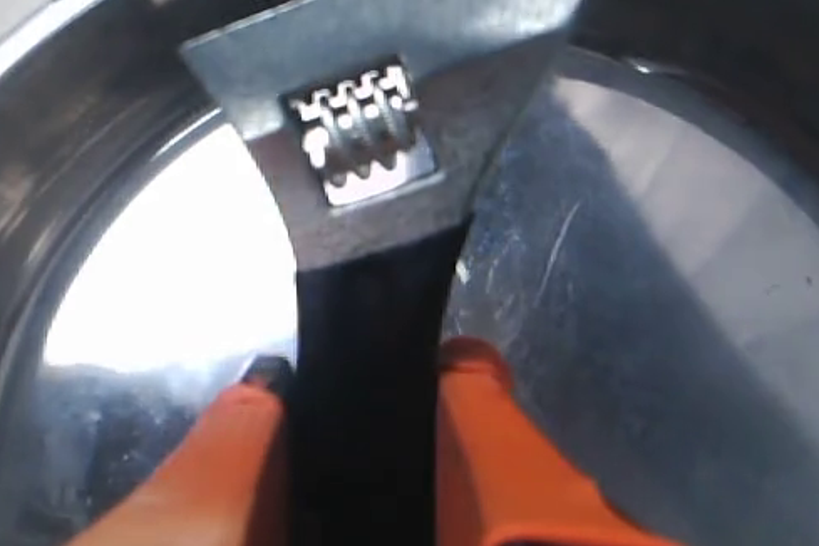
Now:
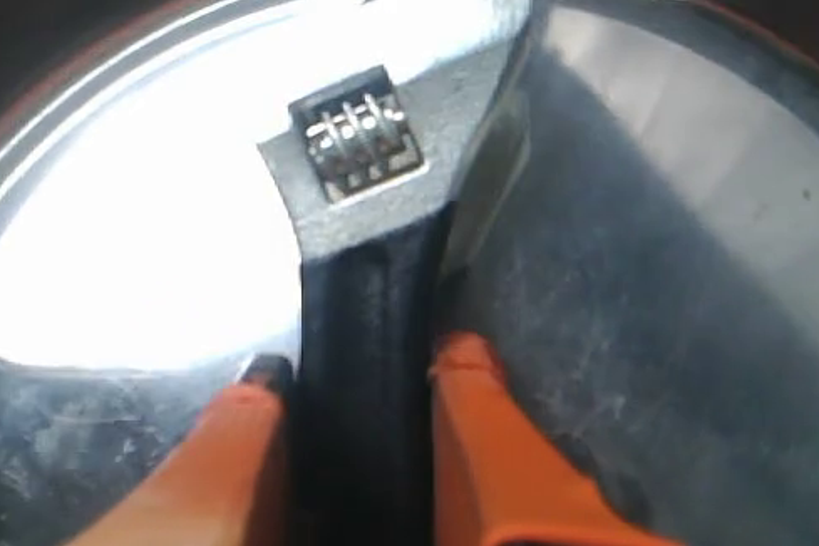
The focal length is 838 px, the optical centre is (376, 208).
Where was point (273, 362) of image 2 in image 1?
on the gripper
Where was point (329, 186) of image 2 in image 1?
moved
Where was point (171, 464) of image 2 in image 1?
on the gripper
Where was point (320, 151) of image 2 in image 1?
moved
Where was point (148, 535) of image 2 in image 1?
on the gripper
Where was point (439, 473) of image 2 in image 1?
on the gripper
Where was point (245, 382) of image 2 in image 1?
on the gripper
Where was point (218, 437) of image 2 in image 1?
on the gripper
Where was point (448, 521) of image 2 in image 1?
on the gripper
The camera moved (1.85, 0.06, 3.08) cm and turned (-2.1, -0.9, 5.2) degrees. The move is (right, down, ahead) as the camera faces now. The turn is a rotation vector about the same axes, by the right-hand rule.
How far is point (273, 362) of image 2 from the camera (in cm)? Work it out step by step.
In image 1: it moves with the camera, so can't triangulate
Depth by eye ≈ 11.3 cm
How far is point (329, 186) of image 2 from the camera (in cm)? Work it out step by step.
In image 1: it moved, so can't triangulate
Depth by eye ≈ 9.9 cm
